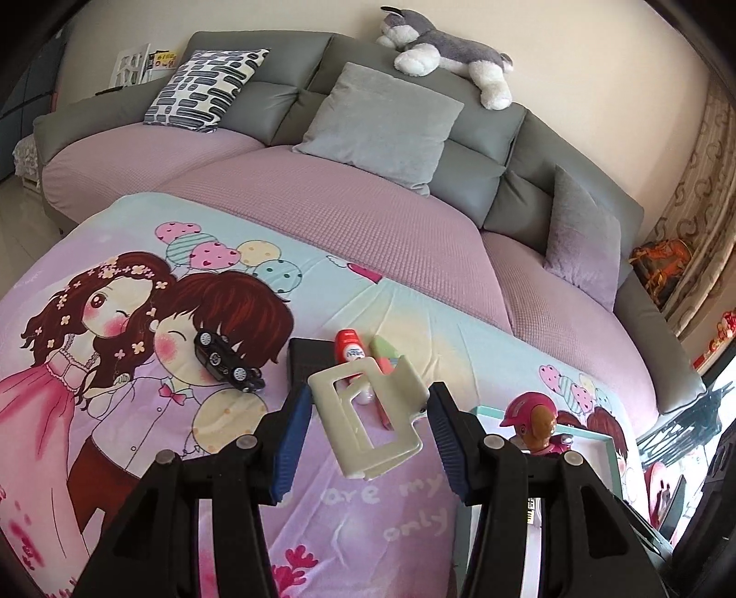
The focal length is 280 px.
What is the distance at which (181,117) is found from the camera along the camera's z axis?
24.18 inches

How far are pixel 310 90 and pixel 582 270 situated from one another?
115.0 centimetres

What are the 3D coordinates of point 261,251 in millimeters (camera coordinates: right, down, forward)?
(-136, -84, 341)

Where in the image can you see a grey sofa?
(377, 60)

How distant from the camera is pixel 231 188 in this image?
45.7 centimetres

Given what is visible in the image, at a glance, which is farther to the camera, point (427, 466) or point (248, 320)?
point (248, 320)

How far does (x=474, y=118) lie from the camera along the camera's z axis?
74.7cm

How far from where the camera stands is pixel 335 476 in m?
0.20

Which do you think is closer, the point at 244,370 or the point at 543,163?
the point at 244,370

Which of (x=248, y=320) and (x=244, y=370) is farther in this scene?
(x=248, y=320)

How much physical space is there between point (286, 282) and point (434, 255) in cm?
30.6

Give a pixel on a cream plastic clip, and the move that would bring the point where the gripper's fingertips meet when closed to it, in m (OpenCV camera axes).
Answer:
(368, 414), offset (0.002, 0.054, 0.116)

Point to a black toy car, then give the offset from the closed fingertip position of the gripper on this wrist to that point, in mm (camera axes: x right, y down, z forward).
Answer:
(226,357), offset (-112, -2, 75)

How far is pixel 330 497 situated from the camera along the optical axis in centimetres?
18.4

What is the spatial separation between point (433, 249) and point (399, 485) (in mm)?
439

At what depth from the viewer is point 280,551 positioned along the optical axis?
14.1cm

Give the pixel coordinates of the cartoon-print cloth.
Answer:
(115, 345)

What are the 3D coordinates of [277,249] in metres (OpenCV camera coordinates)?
(-0.119, -0.091, 0.358)

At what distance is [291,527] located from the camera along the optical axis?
158mm

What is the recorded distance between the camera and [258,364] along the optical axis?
0.786 feet

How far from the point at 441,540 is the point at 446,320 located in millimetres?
275
